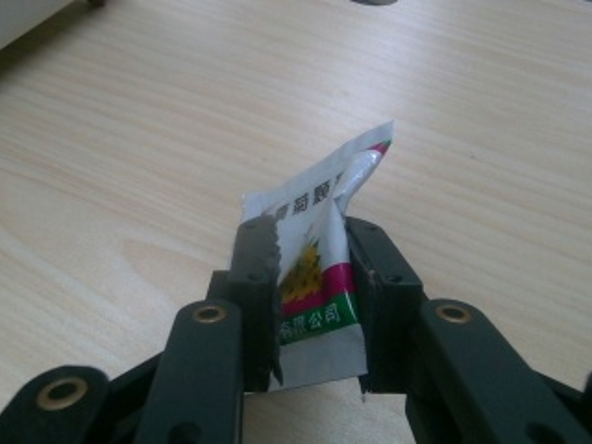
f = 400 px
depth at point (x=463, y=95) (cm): 23.3
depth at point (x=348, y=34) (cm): 25.6
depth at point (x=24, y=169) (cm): 16.2
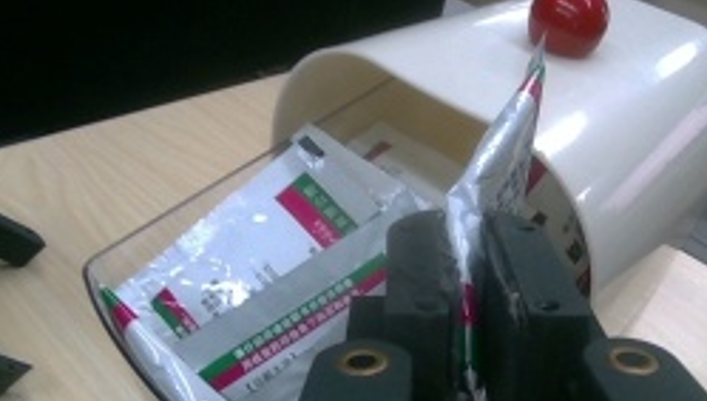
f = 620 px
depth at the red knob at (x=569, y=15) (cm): 19.4
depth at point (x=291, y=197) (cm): 20.5
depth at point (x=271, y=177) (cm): 20.8
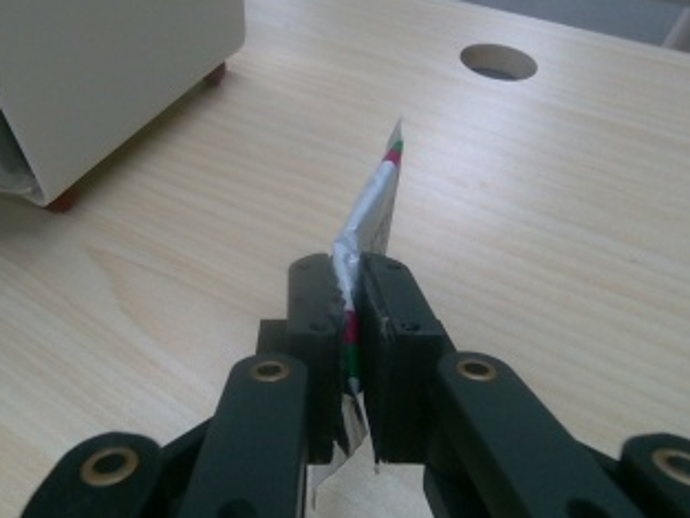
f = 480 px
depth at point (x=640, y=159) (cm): 26.6
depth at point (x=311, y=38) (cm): 32.7
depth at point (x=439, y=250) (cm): 21.0
